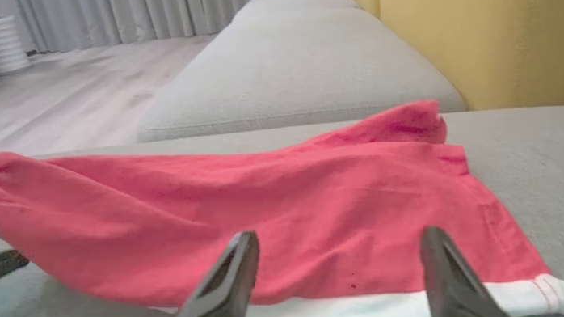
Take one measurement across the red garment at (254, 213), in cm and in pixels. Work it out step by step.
Real size ≈ 27.6 cm
Edge pixels: (4, 240), (487, 189)
Size in the image = sqrt((487 - 4)^2 + (240 - 189)^2) = 486 px
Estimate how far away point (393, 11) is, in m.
1.26
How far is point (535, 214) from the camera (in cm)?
27.4
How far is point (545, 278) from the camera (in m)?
0.21
